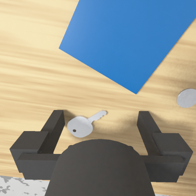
Operator: I'm trying to figure out if the coin at (187, 97) or the tile at (127, 36) is closer to the camera. Which?
Robot: tile
Operator: I'm trying to figure out if the key at (83, 124) or pixel (16, 55) is closer to the camera. Which?
Robot: pixel (16, 55)
Operator: What distance separates pixel (76, 36) from the camera? Use centimeters. Digits only.
Robot: 10.9
Operator: Report the depth value at pixel (12, 2). Use centimeters. Digits only.
Robot: 10.3
Operator: quick q: pixel (38, 48) under 20 cm from the cam? (Y/N)
Robot: Y
Operator: What distance separates pixel (27, 38) from the camera? Use centimeters. Digits only.
Robot: 11.3
Operator: Estimate the camera's range to pixel (7, 53). Use centimeters. Digits only.
Robot: 12.0
Operator: From where this photo was taken, how far away is pixel (123, 78)? Use centimeters. Digits only.
Robot: 12.2
